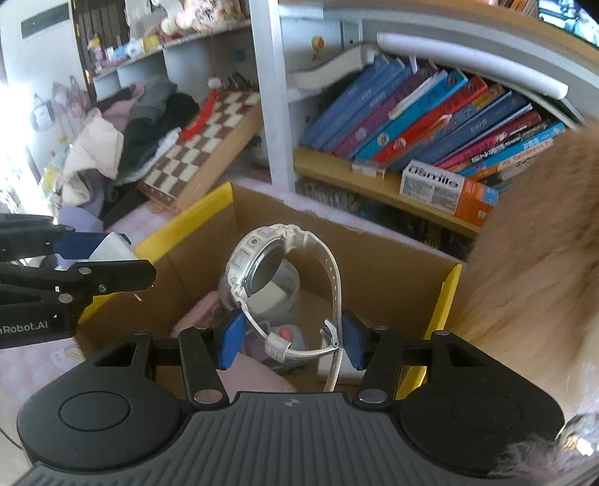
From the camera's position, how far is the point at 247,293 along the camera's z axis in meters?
0.142

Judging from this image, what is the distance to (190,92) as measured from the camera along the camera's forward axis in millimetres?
653

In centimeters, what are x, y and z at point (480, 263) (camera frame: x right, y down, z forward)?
(14.2, 1.0, 17.4)

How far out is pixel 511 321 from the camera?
12.5cm

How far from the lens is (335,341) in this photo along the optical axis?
12.8 centimetres

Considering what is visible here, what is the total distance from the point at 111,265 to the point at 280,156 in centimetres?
37.0

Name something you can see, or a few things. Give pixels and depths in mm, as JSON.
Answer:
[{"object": "white wristwatch", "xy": [262, 267], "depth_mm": 147}]

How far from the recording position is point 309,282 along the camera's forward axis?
0.303 metres

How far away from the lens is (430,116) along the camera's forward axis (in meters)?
0.328

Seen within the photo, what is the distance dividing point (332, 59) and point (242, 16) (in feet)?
0.728

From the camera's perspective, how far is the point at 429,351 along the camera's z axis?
0.261ft

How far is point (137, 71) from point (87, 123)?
1.684ft

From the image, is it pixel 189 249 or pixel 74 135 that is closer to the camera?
pixel 189 249

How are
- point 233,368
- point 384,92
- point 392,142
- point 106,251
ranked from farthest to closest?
1. point 392,142
2. point 384,92
3. point 233,368
4. point 106,251

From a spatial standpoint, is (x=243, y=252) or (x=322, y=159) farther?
(x=322, y=159)

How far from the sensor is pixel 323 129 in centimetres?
46.2

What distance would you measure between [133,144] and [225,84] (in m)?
0.378

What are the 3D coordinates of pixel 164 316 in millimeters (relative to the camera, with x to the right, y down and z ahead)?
(-132, 70, 266)
